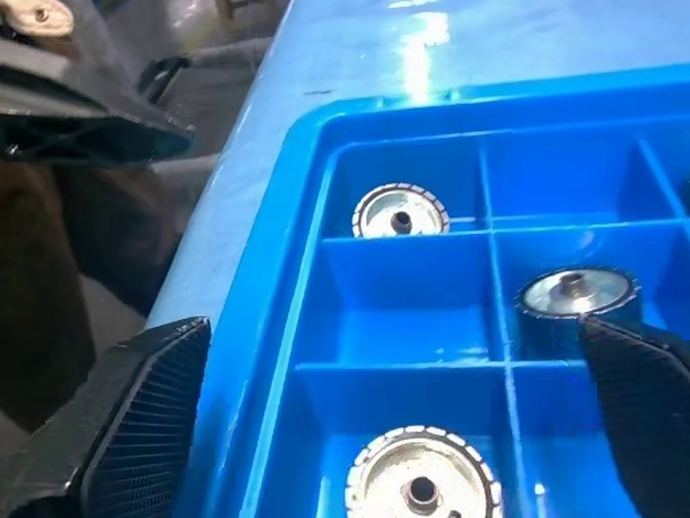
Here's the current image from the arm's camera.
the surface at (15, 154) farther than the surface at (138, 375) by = 3.5cm
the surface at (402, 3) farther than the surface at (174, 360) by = 34.4cm
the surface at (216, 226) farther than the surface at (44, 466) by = 18.4cm
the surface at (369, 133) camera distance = 20.1cm
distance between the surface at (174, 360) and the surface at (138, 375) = 1.0cm
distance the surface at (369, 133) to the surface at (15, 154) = 12.4cm
